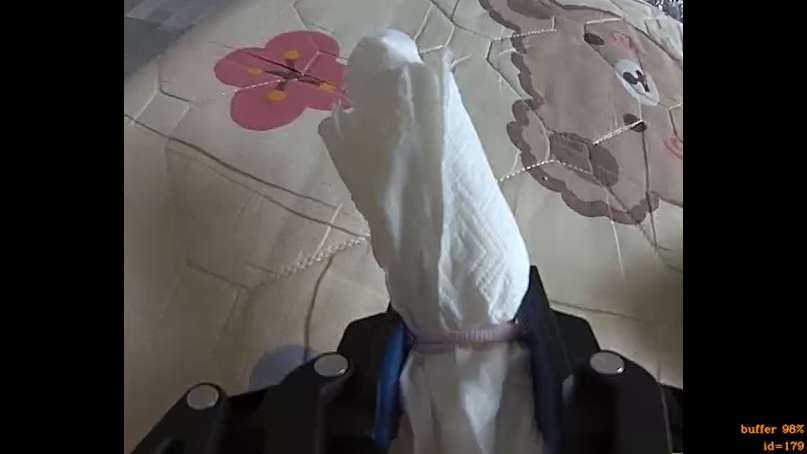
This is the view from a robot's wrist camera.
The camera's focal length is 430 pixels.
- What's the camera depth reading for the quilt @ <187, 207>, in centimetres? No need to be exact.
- about 16 cm
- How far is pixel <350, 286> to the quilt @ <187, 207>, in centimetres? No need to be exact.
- about 8 cm
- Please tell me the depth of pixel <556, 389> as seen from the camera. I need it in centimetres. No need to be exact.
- about 7 cm
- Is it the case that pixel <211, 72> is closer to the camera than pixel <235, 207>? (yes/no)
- no
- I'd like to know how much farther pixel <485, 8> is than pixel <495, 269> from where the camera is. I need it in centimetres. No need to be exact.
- about 18 cm
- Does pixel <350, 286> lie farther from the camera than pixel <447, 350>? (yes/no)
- yes
